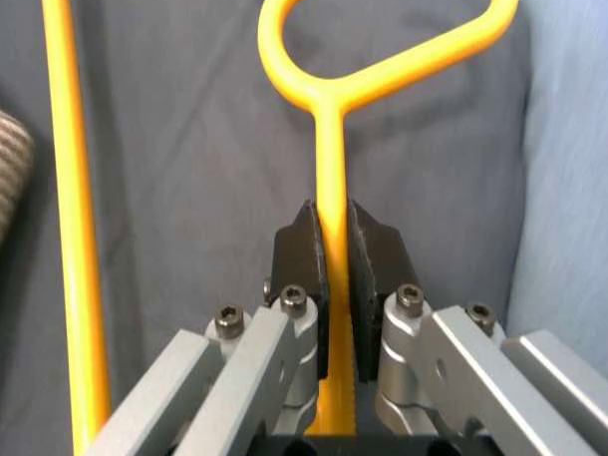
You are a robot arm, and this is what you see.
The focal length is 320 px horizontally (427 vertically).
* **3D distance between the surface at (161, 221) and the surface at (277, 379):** 4.5 inches
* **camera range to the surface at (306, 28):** 7.4 inches
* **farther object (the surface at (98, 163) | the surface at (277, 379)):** The surface at (98, 163)
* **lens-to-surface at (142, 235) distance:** 6.3 inches
